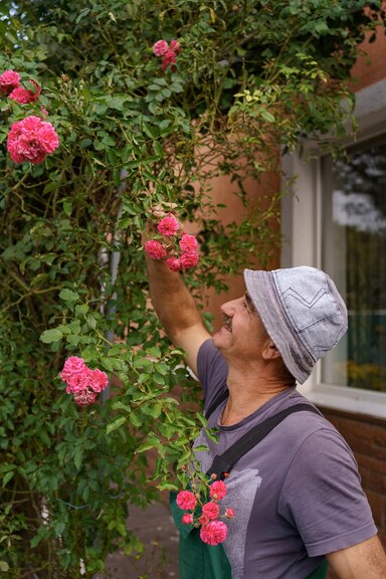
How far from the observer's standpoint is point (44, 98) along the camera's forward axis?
205cm

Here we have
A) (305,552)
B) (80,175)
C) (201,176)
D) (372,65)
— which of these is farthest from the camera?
(372,65)

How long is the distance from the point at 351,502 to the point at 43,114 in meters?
1.30

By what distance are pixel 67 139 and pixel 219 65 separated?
937 mm

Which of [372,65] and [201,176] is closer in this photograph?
[201,176]

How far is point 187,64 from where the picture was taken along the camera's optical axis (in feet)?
8.46

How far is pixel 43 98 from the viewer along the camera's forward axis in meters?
2.04

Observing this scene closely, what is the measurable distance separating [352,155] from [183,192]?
1898 mm

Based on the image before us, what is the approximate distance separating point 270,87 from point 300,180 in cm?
218

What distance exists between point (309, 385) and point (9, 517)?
240 cm

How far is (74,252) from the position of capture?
2.62m

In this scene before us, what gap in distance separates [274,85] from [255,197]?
7.01ft

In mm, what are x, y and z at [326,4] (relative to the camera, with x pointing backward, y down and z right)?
(-2634, -1067, 499)

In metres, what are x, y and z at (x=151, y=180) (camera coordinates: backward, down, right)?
(-2.04, -0.32, -0.12)

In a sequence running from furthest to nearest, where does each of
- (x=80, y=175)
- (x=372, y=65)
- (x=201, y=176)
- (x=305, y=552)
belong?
(x=372, y=65) → (x=201, y=176) → (x=80, y=175) → (x=305, y=552)

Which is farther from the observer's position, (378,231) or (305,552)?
(378,231)

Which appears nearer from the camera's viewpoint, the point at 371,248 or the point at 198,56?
the point at 198,56

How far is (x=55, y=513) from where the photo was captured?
2746 millimetres

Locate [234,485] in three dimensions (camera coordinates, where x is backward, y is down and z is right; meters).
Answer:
(-1.82, 0.50, 0.11)

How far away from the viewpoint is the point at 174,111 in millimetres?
2477

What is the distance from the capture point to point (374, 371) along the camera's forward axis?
14.5 feet

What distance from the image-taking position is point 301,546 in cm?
179

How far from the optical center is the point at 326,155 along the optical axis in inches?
189
